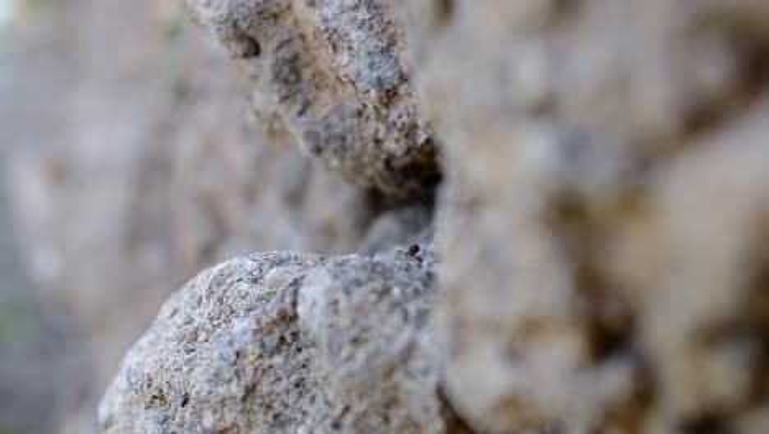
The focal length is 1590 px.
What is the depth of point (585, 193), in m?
0.432
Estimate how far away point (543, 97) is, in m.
0.438
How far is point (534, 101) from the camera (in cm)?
43.9
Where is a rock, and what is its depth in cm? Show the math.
Pixel: (400, 229)
Opposite edges: (359, 247), (432, 216)
Size in pixels = √((432 - 359)² + (247 - 216)²) = 79 px
Physical size ≈ 3.5 cm
Distance from the camera = focal length · physical size / size in pixels = 1590 · 3.5 / 79 = 70.4 cm
